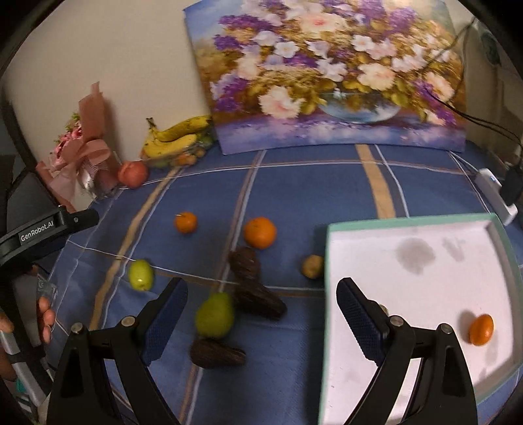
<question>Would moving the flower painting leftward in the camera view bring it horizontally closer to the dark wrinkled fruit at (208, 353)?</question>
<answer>yes</answer>
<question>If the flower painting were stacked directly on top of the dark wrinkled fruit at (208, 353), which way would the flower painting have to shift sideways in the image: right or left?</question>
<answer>left</answer>
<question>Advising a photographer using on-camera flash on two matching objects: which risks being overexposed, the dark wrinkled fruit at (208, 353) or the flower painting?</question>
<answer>the dark wrinkled fruit</answer>
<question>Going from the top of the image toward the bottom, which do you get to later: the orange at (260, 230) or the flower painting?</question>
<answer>the orange</answer>
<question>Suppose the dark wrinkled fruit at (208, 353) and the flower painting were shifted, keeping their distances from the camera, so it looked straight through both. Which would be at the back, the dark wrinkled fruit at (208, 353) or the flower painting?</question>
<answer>the flower painting</answer>
